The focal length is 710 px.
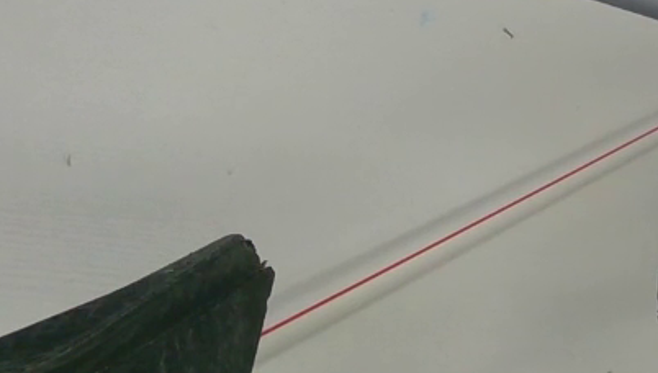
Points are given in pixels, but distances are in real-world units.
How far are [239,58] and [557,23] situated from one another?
1.037 feet

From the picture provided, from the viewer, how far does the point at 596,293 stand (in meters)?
0.543

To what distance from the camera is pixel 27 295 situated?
0.414 metres

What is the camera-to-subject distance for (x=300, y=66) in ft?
1.741

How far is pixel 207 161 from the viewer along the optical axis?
47.7cm

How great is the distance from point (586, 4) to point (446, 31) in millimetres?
187

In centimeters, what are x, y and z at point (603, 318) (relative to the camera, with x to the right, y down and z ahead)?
(21.6, 10.6, 53.6)

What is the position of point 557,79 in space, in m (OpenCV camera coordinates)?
(0.207, -0.098, 0.621)

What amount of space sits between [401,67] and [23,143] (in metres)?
0.265

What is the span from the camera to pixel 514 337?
1.649 ft

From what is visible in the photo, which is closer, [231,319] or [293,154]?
[231,319]

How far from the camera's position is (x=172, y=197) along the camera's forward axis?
0.460 m

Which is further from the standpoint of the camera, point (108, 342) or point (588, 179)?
point (588, 179)

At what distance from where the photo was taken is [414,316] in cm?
48.2

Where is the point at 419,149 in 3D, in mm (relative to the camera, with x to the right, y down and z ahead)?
(70, -28, 538)

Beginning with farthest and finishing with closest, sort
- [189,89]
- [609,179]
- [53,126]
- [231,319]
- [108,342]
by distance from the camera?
[609,179], [189,89], [53,126], [231,319], [108,342]

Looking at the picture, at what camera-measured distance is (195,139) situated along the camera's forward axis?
0.481 meters

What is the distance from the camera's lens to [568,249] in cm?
55.1

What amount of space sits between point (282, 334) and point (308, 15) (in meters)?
0.243

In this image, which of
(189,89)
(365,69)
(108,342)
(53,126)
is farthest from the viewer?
(365,69)

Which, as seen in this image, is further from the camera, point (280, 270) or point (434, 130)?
point (434, 130)

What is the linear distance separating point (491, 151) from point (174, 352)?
0.477m

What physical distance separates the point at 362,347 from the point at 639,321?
24.5 centimetres
